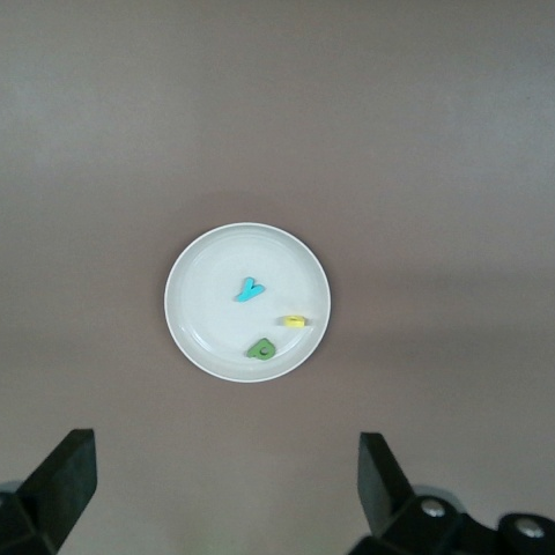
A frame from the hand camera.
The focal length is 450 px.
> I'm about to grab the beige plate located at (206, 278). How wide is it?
Width-wise, the beige plate located at (206, 278) comes in at 20.0 centimetres.
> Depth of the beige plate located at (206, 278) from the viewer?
The beige plate located at (206, 278) appears at a camera distance of 54.6 centimetres.
